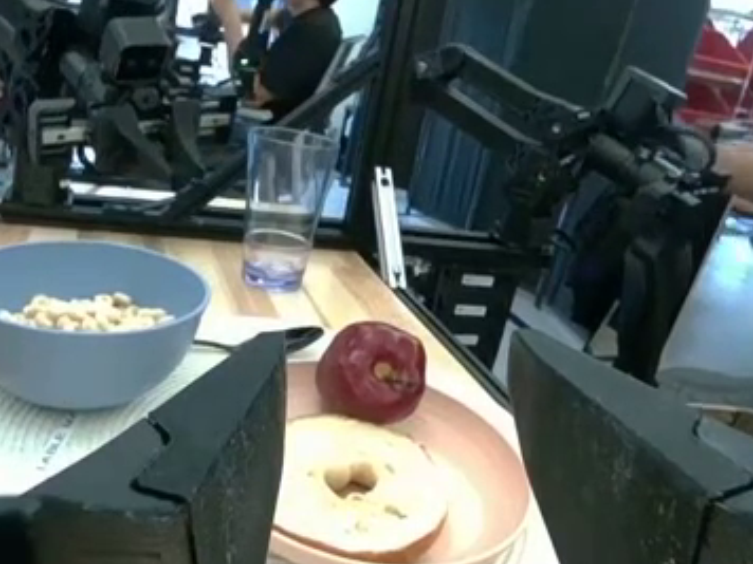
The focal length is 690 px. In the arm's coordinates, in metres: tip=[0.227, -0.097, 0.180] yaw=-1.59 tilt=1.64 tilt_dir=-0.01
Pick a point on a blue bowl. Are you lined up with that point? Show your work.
Blue bowl: at (68, 370)
Spot straight below the gripper: below the picture
Error right in the picture ≈ -0.130 m
Error up in the picture ≈ 0.239 m
Picture right, in the arm's axes = (cos(yaw), sin(yaw)) = (cos(-1.59), sin(-1.59)) = (-0.019, -1.000)
Picture up, in the arm's axes = (-sin(yaw), cos(yaw)) = (1.000, -0.019)
Move = error right × picture right + error up × picture up = -0.130 × (-0.019, -1.000) + 0.239 × (1.000, -0.019) = (0.241, 0.125) m
New position = tip + move = (0.227, -0.097) + (0.241, 0.125) = (0.468, 0.028) m
Distance to move = √(0.241² + 0.125²) = 0.271 m
Lined up (within 0.02 m)? 0.271 ≥ 0.02, so no
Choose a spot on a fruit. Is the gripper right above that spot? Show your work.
Fruit: at (369, 370)
Spot straight below the gripper: below the picture
Error right in the picture ≈ 0.036 m
Error up in the picture ≈ 0.276 m
Picture right, in the arm's axes = (cos(yaw), sin(yaw)) = (cos(-1.59), sin(-1.59)) = (-0.019, -1.000)
Picture up, in the arm's axes = (-sin(yaw), cos(yaw)) = (1.000, -0.019)
Move = error right × picture right + error up × picture up = 0.036 × (-0.019, -1.000) + 0.276 × (1.000, -0.019) = (0.275, -0.041) m
New position = tip + move = (0.227, -0.097) + (0.275, -0.041) = (0.502, -0.138) m
Distance to move = √(0.275² + (-0.041)²) = 0.278 m
Lined up (within 0.02 m)? 0.278 ≥ 0.02, so no
